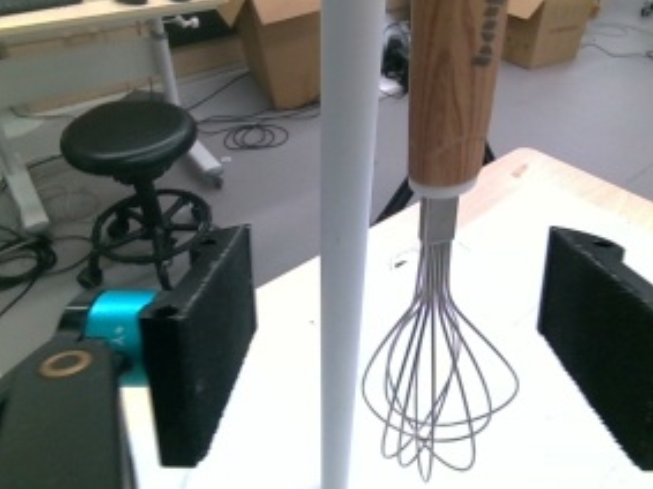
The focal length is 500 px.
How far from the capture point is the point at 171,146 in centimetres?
117.6

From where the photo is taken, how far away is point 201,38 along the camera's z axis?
253.9cm

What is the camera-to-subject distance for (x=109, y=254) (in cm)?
132.9

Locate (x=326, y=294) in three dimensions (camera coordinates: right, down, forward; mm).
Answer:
(0, 21, 215)

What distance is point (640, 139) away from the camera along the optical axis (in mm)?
2077

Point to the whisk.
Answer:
[446, 247]

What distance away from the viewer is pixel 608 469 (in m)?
0.37

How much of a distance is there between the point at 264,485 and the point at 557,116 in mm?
2316

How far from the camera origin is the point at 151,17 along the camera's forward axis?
1.34m

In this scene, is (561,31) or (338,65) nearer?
(338,65)

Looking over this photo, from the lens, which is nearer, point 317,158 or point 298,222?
point 298,222

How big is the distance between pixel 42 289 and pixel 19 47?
0.81m

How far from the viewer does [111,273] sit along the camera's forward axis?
147.3 cm

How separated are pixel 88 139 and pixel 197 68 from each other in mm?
1602

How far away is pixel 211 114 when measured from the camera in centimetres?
226.2

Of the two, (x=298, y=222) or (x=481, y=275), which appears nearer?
(x=481, y=275)

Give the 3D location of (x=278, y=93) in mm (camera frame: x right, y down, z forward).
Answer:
(-214, -679, 2252)

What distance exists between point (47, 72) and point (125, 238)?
741 mm
